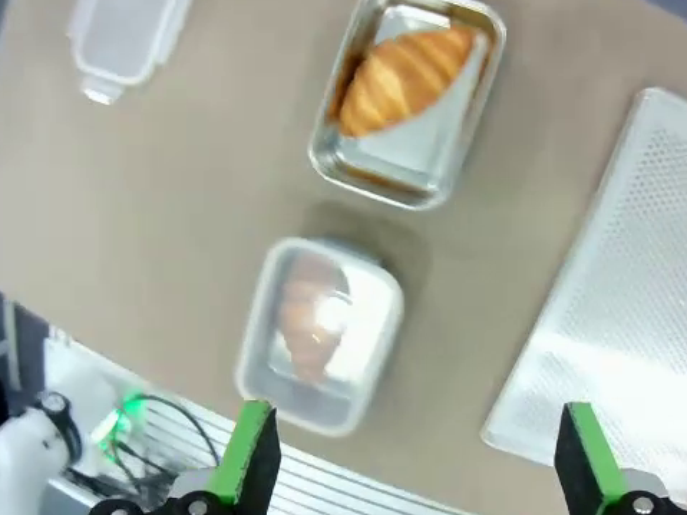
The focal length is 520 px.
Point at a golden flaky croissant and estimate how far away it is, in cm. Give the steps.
Position in the image: (408, 72)
Endpoints: (343, 102), (471, 47)
Apparent size = √((471 − 343)² + (102 − 47)²) = 139 px
Actual size ≈ 12.3 cm
Depth = focal length × actual size / apparent size = 520 × 12.3 / 139 = 46.0 cm
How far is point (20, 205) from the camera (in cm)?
55.1
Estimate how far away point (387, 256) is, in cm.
51.5
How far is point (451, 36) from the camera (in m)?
0.423
